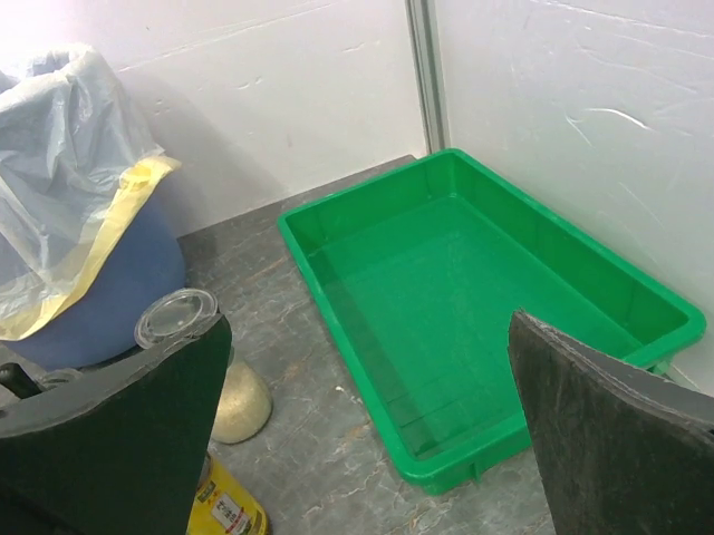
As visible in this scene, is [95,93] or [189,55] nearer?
[95,93]

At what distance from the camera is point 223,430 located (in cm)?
40.6

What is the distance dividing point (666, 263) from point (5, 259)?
54.1 cm

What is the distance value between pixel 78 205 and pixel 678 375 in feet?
1.765

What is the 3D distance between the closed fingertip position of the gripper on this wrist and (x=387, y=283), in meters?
0.384

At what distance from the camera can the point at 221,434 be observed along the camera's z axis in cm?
40.9

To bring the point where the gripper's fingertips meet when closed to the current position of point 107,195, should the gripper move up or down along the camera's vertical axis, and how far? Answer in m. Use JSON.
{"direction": "up", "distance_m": 0.080}

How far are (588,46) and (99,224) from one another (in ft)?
1.433

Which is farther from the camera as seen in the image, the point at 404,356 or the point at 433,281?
the point at 433,281

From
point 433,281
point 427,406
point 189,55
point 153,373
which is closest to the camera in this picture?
point 153,373

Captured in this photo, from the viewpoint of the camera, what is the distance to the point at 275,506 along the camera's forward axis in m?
0.367

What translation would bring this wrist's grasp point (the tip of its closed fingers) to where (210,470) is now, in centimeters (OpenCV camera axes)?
(-9.1, 10.4, 14.0)

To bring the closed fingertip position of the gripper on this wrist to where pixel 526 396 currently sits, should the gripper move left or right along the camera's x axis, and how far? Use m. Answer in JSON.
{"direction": "right", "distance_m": 0.044}

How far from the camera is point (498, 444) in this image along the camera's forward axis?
1.000ft

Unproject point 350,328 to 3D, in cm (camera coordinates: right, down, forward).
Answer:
(-0.6, 6.2, 49.3)

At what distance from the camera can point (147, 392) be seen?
3.84 inches

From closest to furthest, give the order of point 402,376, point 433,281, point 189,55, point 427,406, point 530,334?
point 530,334
point 427,406
point 402,376
point 433,281
point 189,55

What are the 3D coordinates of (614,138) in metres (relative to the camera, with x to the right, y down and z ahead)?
(0.214, -0.107, 0.393)

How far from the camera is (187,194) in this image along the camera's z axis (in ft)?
2.284

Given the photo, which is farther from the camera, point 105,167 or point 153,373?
point 105,167

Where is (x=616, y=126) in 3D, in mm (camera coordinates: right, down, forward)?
(212, -115, 385)

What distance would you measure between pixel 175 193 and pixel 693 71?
612 mm

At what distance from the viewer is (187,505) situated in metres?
0.117

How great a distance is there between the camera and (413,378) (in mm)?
428

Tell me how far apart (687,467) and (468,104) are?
0.619m

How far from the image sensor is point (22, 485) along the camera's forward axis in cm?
6.4

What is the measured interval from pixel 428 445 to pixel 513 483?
0.069 meters
